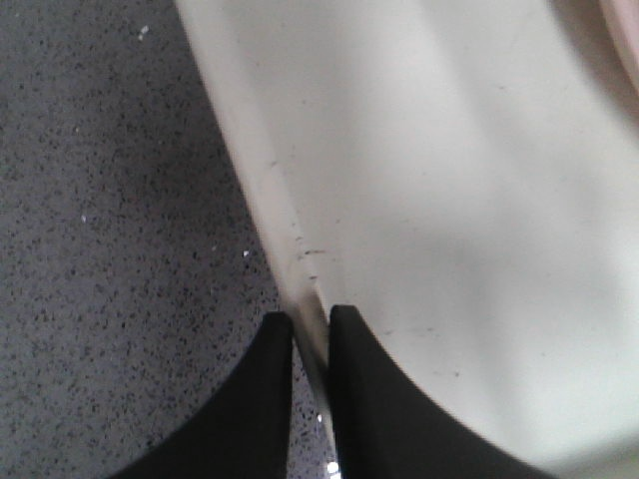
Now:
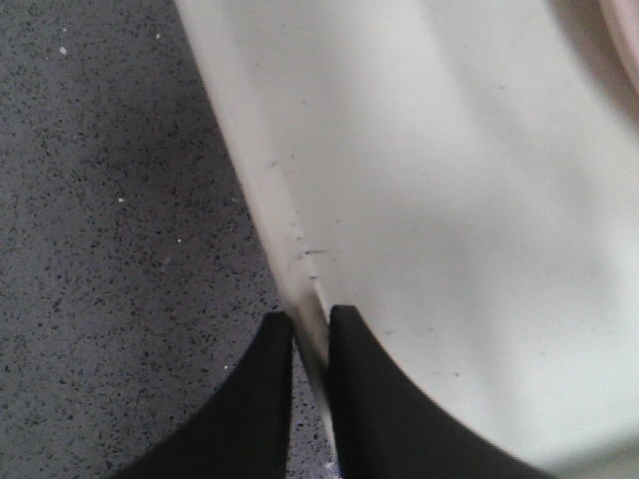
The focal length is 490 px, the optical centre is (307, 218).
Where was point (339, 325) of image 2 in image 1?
on the gripper
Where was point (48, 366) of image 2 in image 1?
[28, 128]
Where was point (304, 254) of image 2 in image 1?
moved
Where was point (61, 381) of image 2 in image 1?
[40, 142]
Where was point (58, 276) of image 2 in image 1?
[41, 46]
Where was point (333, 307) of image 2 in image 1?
on the gripper
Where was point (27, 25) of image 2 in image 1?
out of view
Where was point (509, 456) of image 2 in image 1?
on the gripper
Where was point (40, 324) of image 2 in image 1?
[22, 89]
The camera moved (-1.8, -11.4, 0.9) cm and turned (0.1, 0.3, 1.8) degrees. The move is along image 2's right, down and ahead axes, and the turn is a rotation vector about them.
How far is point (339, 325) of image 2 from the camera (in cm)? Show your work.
Same point in image 1: it moves with the camera, so can't triangulate
Estimated depth ≈ 10.4 cm
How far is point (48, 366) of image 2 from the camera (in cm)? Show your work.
Same point in image 1: (28, 128)
Lens distortion: small
Without the rotation = (28, 128) rotated by (-0.1, -0.3, -1.8) degrees = (22, 137)
Disparity in y = 137 - 366 = -229 px
Pixels from centre = 137 - 218 = -81 px
Depth = (focal length · move down - pixels from centre · move ahead) / disparity = (490 · (-11.4) - (-81) · 0.9) / (-229) = (-5586 - (-72.9)) / (-229) = -5513.1 / (-229) = 24.1 cm
